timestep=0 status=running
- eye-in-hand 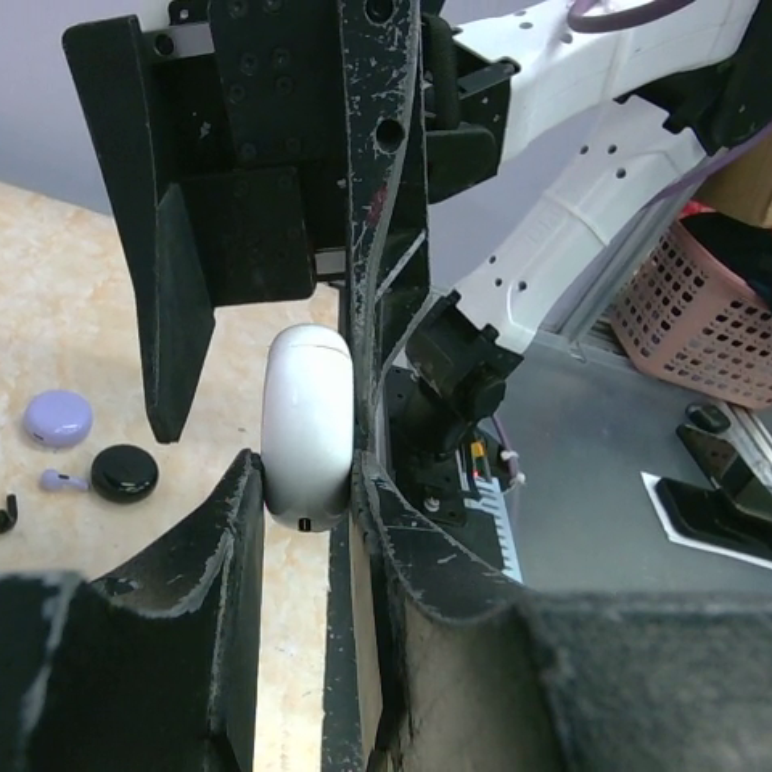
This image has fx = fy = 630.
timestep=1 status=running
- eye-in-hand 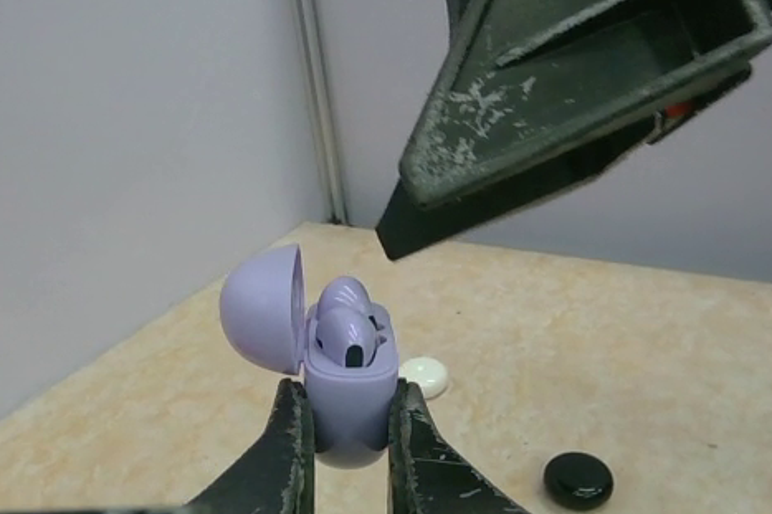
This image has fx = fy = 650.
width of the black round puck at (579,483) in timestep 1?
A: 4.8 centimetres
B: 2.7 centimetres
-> A
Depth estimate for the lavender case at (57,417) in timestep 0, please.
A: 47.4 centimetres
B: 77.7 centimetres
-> A
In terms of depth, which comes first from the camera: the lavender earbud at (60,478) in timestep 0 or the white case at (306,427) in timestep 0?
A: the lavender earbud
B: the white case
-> B
